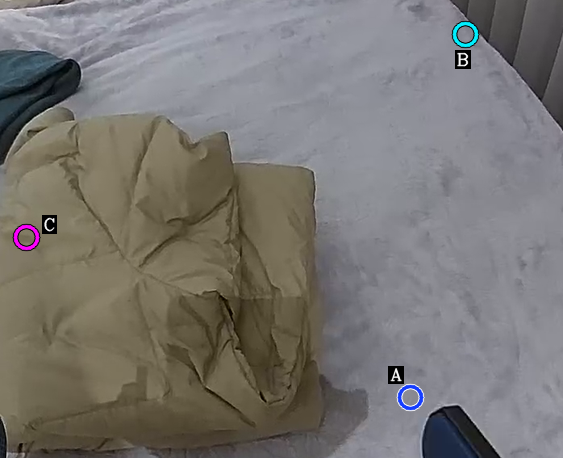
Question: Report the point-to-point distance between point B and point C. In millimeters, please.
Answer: 720

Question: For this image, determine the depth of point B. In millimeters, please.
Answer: 746

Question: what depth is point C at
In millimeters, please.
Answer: 394

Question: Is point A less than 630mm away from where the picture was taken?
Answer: Yes.

